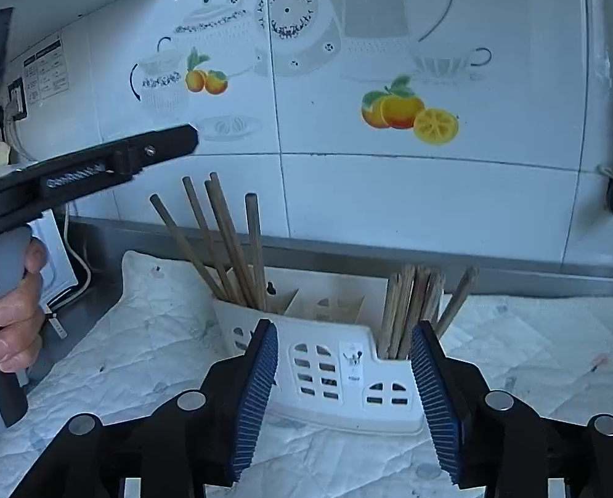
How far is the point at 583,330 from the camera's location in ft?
1.109

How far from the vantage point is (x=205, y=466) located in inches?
2.71

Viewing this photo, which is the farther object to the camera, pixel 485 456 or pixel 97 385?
pixel 97 385

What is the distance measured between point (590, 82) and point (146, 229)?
616 millimetres

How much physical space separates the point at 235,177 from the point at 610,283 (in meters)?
0.465

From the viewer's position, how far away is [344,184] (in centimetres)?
41.7

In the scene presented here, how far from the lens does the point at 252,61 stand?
38.7 cm

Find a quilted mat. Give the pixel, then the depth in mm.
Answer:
[539,359], 367 mm

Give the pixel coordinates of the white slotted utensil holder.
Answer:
(336,371)

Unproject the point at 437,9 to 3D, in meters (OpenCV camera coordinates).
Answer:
(0.119, -0.227, 0.291)

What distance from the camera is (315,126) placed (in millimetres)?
397

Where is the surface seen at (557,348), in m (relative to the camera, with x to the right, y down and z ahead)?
(0.286, 0.119, 0.358)

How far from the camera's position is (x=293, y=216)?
0.463 m

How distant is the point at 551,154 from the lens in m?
0.311

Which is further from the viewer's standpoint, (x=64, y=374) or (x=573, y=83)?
(x=64, y=374)

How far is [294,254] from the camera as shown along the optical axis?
1.510ft

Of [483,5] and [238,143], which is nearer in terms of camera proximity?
[483,5]

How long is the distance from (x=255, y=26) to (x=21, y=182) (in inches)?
13.10

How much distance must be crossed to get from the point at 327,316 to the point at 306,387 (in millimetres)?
69
